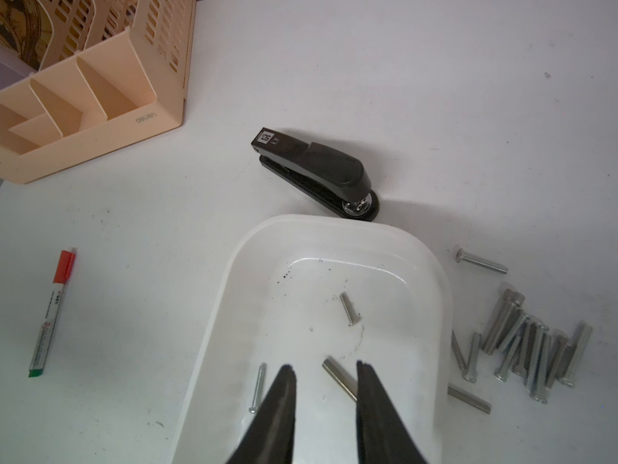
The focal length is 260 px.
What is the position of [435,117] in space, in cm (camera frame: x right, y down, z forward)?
(13.1, -11.0, 26.3)

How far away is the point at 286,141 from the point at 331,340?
0.583 ft

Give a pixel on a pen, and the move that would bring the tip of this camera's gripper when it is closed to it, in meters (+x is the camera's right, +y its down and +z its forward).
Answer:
[51,313], offset (-0.322, 0.044, 0.239)

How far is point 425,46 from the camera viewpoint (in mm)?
296

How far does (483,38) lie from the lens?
27.6 centimetres

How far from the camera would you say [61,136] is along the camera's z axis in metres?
0.385

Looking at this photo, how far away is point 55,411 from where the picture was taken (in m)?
0.292

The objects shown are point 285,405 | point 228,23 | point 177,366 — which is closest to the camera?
point 285,405

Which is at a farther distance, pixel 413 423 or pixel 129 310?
pixel 129 310

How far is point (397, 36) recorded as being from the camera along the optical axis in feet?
1.028

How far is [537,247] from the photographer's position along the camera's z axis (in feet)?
0.654

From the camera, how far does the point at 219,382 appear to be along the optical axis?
0.203 meters

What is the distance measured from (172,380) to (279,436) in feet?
0.792

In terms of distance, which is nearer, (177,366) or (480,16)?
(177,366)

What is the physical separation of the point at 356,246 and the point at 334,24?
30.7cm

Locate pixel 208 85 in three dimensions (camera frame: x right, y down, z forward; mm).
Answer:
(-149, -204, 394)

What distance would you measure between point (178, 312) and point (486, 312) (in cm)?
29.1

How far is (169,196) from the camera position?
34.4cm
